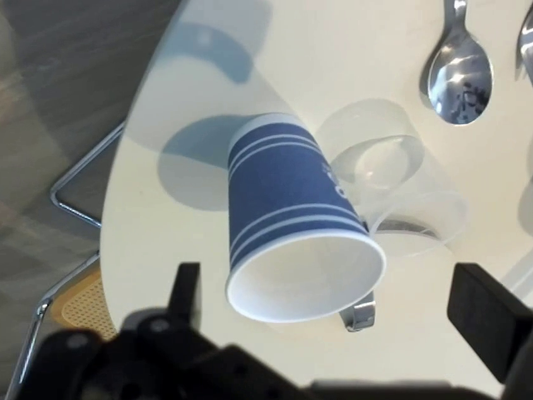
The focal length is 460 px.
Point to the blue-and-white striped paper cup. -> [284, 183]
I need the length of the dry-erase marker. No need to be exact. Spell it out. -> not found
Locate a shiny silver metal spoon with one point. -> [460, 79]
